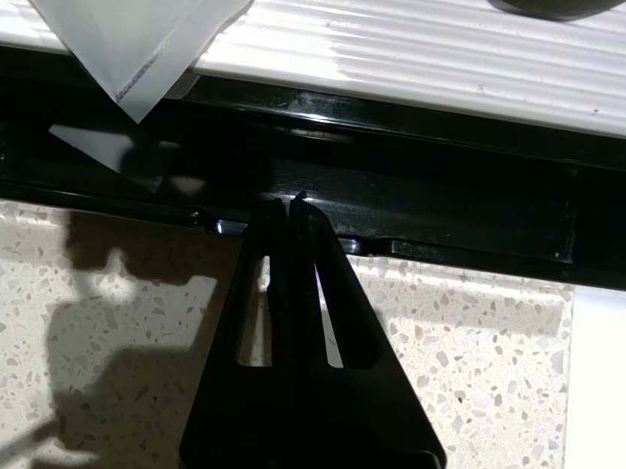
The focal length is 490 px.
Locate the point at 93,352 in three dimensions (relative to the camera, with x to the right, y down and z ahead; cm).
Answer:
(-7.5, 4.0, 15.7)

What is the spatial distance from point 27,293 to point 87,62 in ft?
0.325

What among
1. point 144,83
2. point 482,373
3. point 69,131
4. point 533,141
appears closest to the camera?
point 144,83

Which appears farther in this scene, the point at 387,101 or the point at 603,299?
the point at 603,299

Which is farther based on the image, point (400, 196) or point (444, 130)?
point (400, 196)

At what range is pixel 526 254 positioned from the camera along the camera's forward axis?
0.555ft

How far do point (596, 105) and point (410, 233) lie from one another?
6.2 centimetres

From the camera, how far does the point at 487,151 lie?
0.117m

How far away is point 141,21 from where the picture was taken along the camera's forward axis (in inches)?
3.64

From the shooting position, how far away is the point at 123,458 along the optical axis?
0.156 m

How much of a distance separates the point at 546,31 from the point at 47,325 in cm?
16.7

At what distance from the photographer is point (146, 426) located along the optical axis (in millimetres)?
158

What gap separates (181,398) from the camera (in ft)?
0.529

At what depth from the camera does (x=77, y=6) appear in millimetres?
90

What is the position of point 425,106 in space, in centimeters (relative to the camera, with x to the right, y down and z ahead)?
(2.5, -2.9, 11.4)

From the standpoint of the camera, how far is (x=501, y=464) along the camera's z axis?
17.7 cm

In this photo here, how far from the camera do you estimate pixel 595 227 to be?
0.162 metres

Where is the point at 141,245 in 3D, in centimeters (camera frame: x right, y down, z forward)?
(-6.0, 0.4, 16.4)

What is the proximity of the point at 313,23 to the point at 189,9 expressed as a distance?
0.029 meters

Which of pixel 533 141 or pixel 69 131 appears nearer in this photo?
pixel 533 141

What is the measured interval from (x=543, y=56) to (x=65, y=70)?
0.108 m

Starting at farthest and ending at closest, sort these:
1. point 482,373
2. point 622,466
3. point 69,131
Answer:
point 622,466 > point 482,373 > point 69,131

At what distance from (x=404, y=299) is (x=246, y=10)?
4.36 inches
